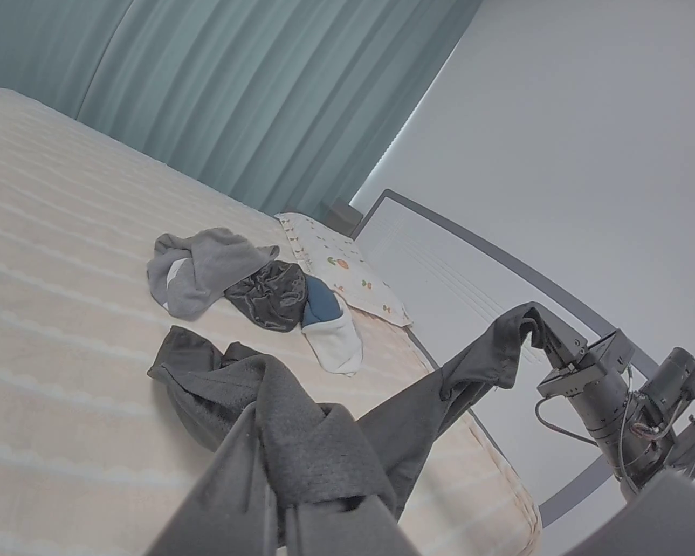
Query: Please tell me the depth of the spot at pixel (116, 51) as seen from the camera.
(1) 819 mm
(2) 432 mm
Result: 1
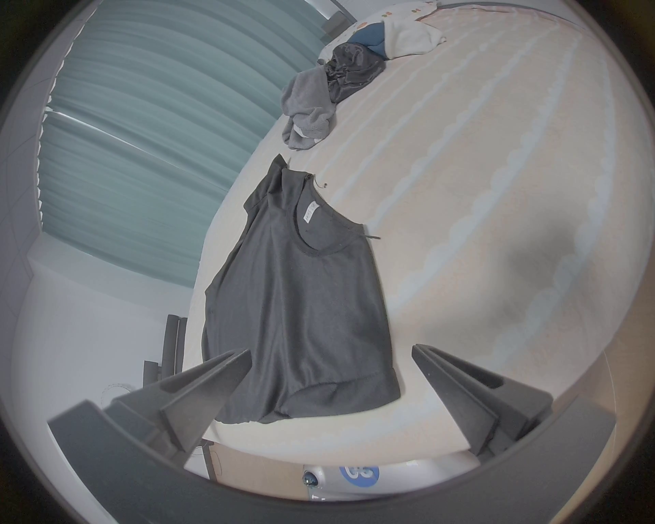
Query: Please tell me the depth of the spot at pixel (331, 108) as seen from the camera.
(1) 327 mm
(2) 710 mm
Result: 1
